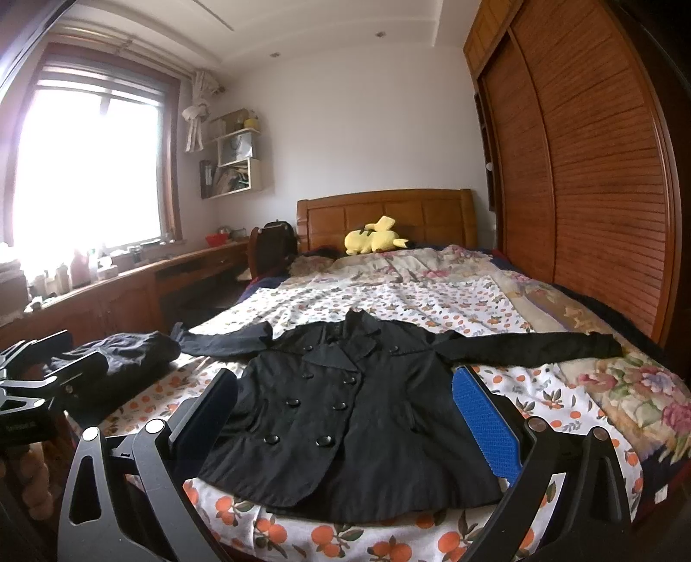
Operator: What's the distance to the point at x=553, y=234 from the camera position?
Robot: 0.92 m.
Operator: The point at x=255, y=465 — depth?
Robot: 0.31 m.
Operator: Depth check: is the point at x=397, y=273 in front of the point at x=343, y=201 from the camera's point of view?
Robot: Yes.
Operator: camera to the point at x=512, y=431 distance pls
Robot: 0.06 m.
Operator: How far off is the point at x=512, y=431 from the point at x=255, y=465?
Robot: 0.37 m.
